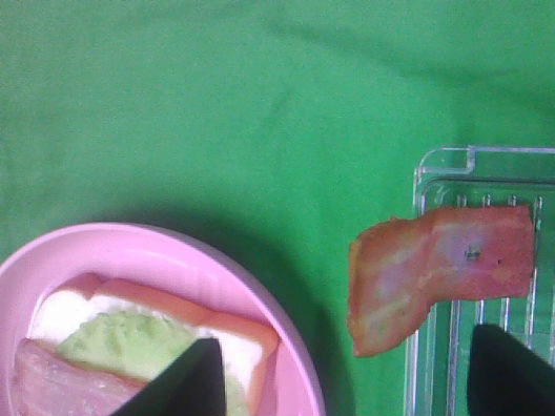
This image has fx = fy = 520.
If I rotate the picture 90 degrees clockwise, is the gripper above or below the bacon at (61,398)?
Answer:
Below
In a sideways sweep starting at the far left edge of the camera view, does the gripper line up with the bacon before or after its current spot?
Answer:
Before
